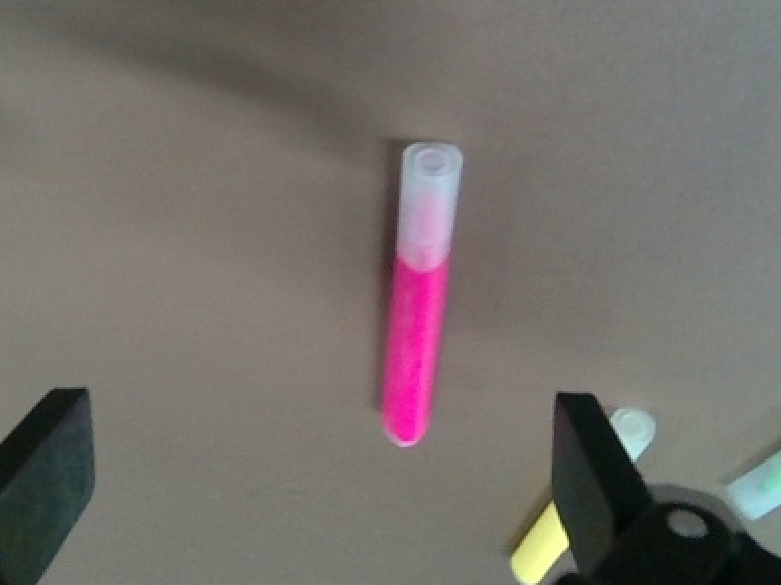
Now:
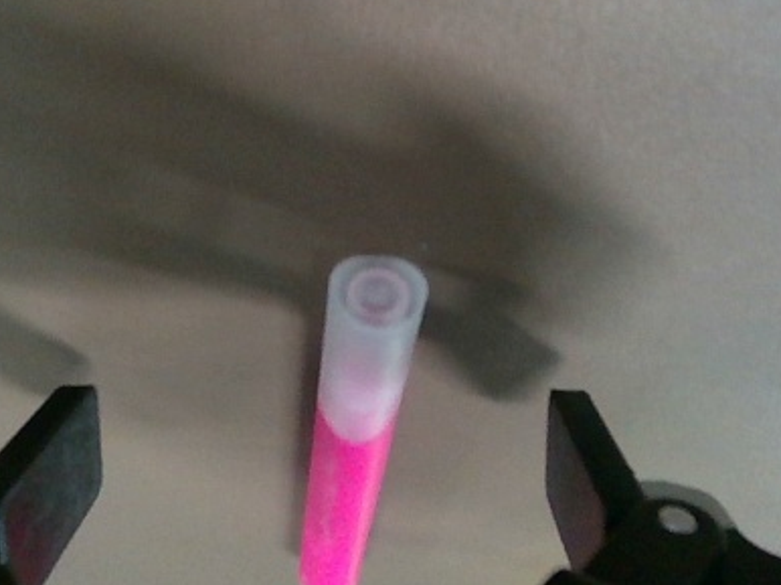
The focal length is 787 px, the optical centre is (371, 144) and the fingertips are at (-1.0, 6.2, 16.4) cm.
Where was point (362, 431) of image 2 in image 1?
[427, 261]
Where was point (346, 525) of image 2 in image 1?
[419, 354]
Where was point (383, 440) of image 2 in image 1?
[444, 267]
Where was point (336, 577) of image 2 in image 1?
[412, 408]
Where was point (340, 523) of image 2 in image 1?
[415, 351]
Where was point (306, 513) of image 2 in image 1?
[387, 349]
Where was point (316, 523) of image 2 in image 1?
[395, 355]
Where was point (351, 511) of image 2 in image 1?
[422, 339]
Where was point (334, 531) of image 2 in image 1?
[410, 360]
